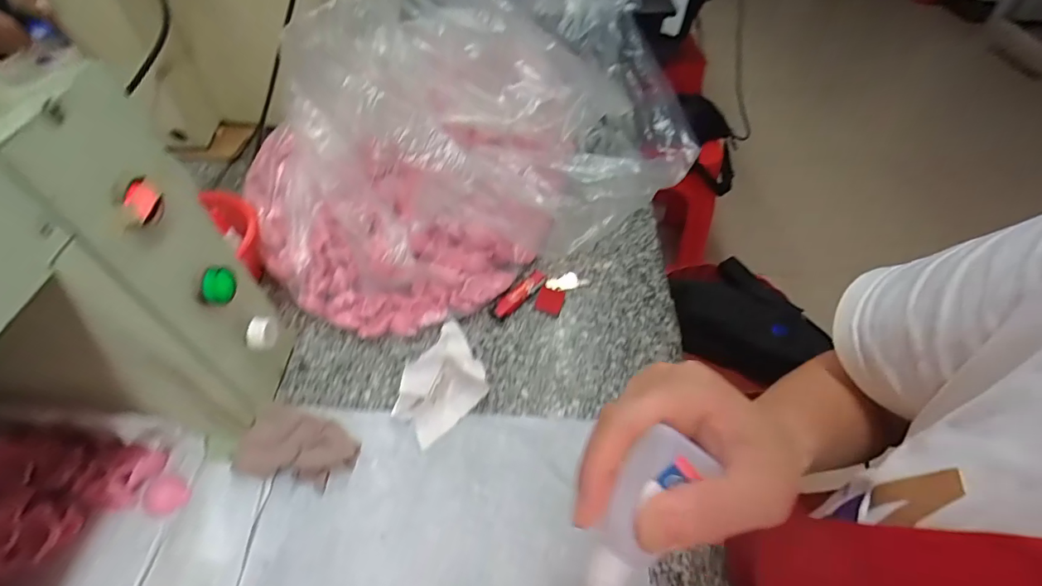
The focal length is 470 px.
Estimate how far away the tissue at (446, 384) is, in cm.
42.3
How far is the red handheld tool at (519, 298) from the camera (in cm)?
50.4
